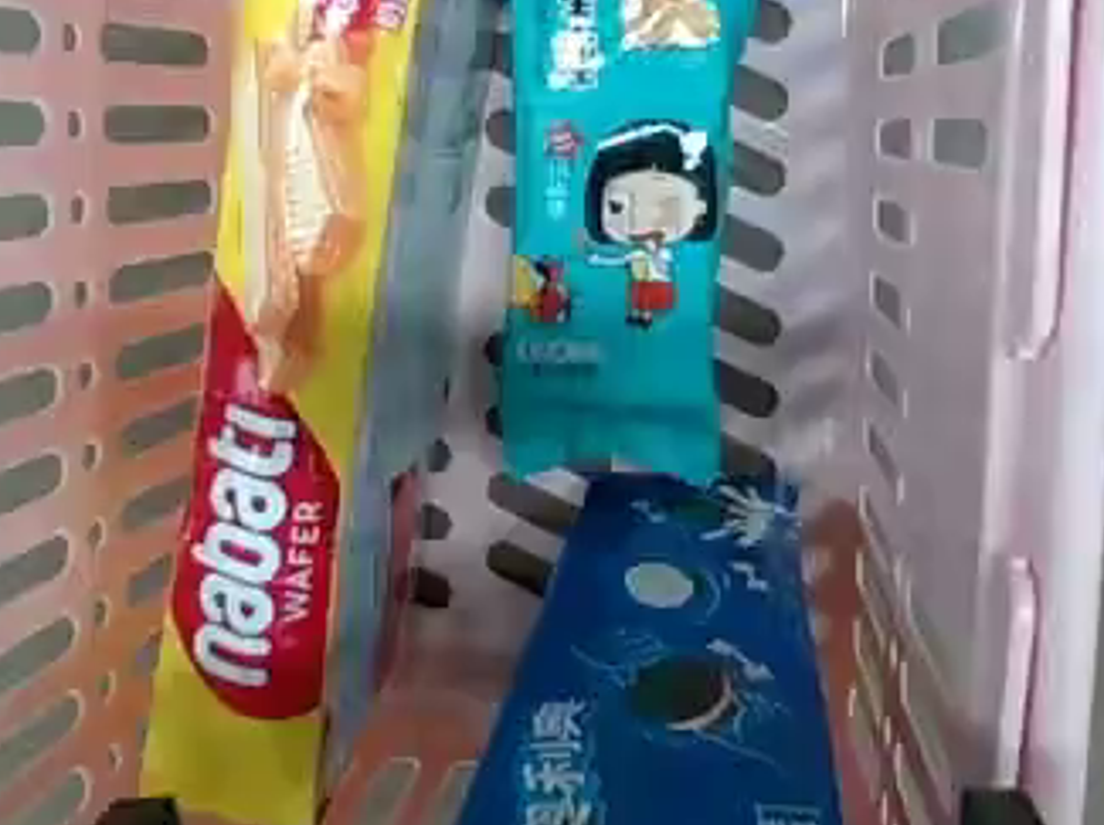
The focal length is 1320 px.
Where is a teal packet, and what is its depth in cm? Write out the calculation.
Position in the image: (633, 5)
Edge pixels: (519, 185), (729, 193)
Size in the image = sqrt((729 - 519)**2 + (193 - 185)**2) = 210 px
Real size ~ 4.6 cm
Depth = focal length * real size / size in the image = 1320 * 4.6 / 210 = 28.9 cm
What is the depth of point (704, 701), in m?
0.22
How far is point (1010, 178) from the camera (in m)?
0.18
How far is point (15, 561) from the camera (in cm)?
24.5
